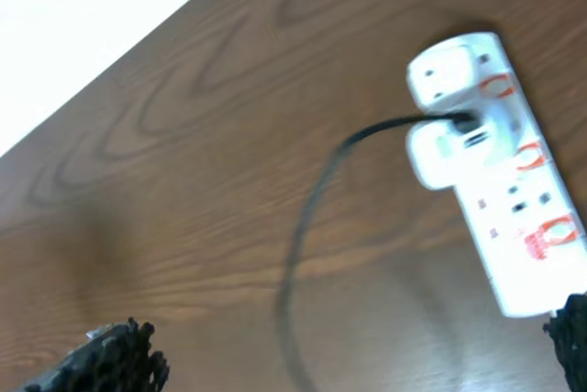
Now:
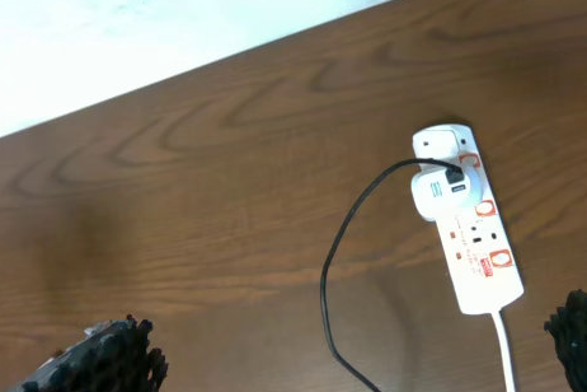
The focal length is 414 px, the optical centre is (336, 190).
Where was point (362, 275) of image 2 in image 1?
[374, 263]
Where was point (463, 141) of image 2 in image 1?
[483, 59]
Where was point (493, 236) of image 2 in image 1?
[544, 198]
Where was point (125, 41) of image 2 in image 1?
[54, 20]
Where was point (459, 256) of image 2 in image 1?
[494, 233]
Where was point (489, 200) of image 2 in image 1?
[533, 143]
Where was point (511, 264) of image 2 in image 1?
[576, 236]
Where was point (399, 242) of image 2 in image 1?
[415, 215]
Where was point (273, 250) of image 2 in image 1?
[270, 239]
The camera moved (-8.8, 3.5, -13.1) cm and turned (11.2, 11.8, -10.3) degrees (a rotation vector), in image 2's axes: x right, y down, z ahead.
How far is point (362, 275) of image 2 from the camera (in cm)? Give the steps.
Same point in image 1: (374, 263)
Lens distortion: small
Without the rotation = (374, 263) rotated by (-11.2, -11.8, 10.3) degrees = (266, 349)
Disparity in x = 266 - 362 = -96 px
Pixels from centre = 266 - 336 = -70 px
Depth = (focal length × move right - pixels from centre × move ahead) / disparity = (414 × (-8.8) - (-70) × (-13.1)) / (-96) = (-3643.2 - 917) / (-96) = -4560.2 / (-96) = 47.5 cm
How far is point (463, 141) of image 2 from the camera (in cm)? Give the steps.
Same point in image 1: (483, 59)
Lens distortion: small
Without the rotation = (483, 59) rotated by (-11.2, -11.8, 10.3) degrees = (401, 166)
Disparity in x = 401 - 463 = -62 px
Pixels from centre = 401 - 336 = 65 px
Depth = (focal length × move right - pixels from centre × move ahead) / disparity = (414 × (-8.8) - 65 × (-13.1)) / (-62) = (-3643.2 - (-851.5)) / (-62) = -2791.7 / (-62) = 45.0 cm
